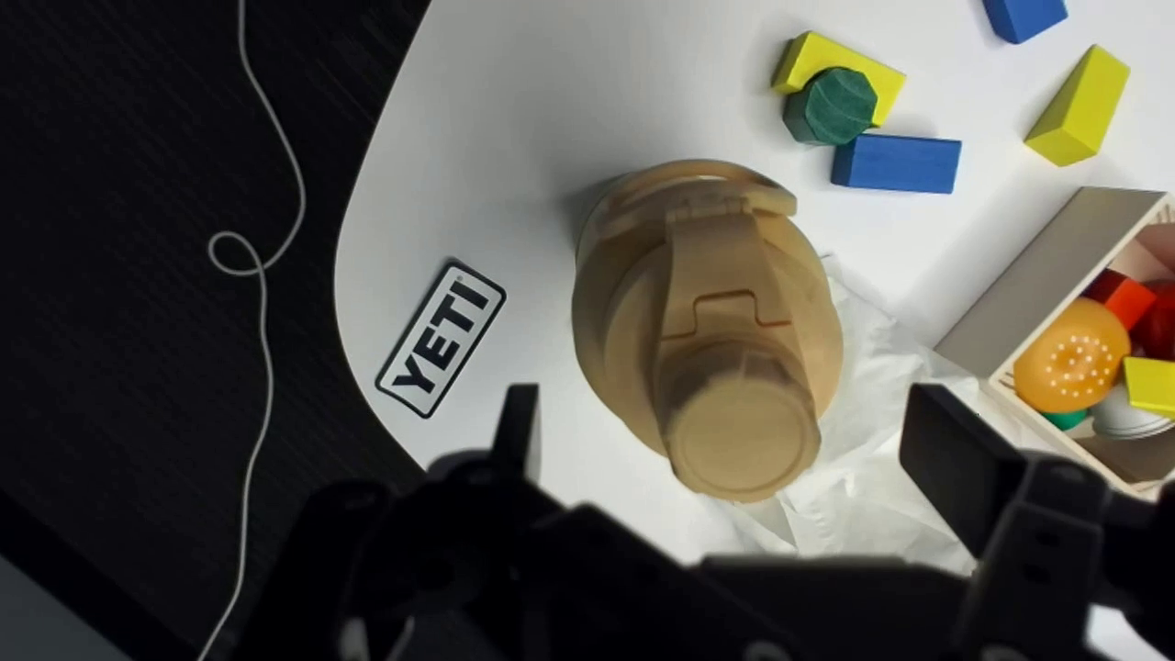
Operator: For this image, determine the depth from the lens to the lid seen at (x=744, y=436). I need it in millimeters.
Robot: 165 millimeters.
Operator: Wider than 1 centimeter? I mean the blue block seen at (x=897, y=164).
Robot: Yes.
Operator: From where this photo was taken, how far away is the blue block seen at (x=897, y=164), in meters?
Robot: 0.376 meters.
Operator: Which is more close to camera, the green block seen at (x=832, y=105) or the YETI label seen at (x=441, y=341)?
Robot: The green block.
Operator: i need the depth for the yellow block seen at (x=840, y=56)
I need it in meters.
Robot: 0.362 meters.
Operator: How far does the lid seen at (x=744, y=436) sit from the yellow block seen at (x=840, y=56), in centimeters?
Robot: 27.9 centimeters.
